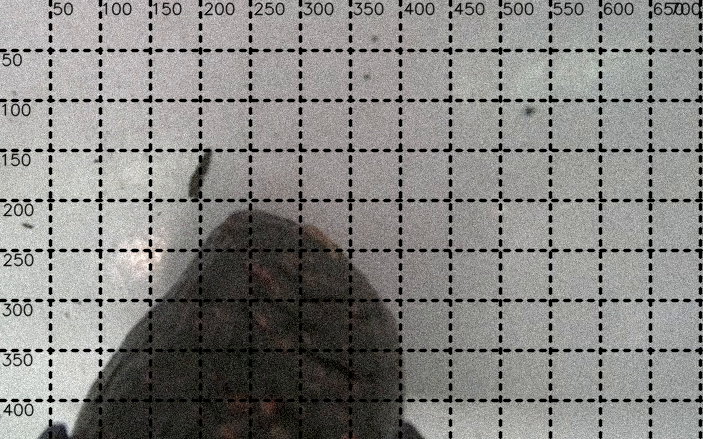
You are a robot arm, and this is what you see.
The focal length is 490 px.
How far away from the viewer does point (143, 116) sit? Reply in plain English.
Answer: Point (143, 116) sits about 3.6 inches away.
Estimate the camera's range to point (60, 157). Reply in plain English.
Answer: Roughly 3.7 inches.
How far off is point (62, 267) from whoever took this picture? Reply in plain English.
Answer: It's 4.2 inches away.
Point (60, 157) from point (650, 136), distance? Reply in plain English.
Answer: Close to 4.3 inches.
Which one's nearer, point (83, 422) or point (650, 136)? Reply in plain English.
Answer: Point (83, 422) is in front.
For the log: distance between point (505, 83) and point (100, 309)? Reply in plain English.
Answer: About 3.9 inches.
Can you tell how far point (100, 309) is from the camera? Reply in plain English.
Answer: Estimated at 4.4 inches.
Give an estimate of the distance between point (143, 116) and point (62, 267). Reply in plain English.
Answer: Just about 1.7 inches.
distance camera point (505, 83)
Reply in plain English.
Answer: Roughly 3.6 inches from the viewpoint.
